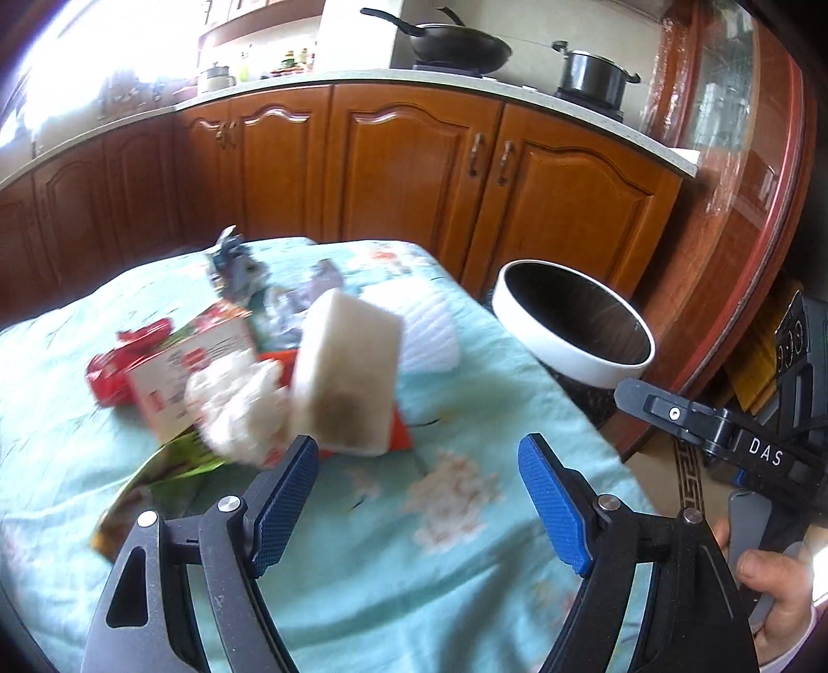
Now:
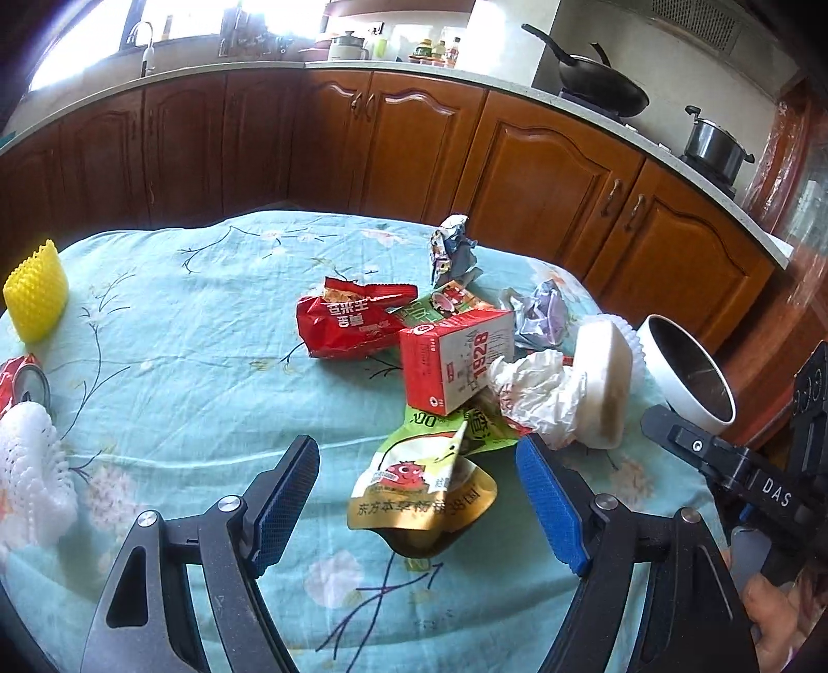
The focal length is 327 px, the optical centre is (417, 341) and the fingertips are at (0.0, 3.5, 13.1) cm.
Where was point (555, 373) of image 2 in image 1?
[237, 378]
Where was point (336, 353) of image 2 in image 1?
[113, 401]
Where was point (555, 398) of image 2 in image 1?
[228, 410]
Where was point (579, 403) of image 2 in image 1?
[264, 409]
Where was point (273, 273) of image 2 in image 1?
[99, 336]
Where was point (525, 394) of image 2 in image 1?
[207, 410]
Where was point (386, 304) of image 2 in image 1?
[145, 343]
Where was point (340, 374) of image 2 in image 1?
[125, 418]
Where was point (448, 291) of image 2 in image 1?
[212, 311]
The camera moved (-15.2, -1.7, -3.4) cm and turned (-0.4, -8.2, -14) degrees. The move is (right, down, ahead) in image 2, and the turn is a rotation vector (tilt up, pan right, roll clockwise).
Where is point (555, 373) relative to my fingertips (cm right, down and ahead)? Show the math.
In image 1: (237, 378)
Lens distortion: too large to triangulate
Estimated depth: about 18.4 cm
Right of the camera: about 8.3 cm
Down from the camera: about 1.9 cm
Offset = (right, down, depth) - fingertips = (8.3, 1.9, 18.4) - (0.0, 3.5, 13.1) = (8.3, -1.6, 5.3) cm
Between the fingers? no
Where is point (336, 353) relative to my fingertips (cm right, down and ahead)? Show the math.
In image 1: (113, 401)
Lens distortion: too large to triangulate
Estimated depth: about 22.7 cm
Right of the camera = (x - centre x) * depth / focal length = (336 - 417) * 22.7 / 327 = -5.6 cm
Down from the camera = (y - centre y) * depth / focal length = (353 - 341) * 22.7 / 327 = 0.8 cm
Offset = (right, down, depth) - fingertips = (-5.6, 0.8, 22.7) - (0.0, 3.5, 13.1) = (-5.6, -2.7, 9.6) cm
Between the fingers? no
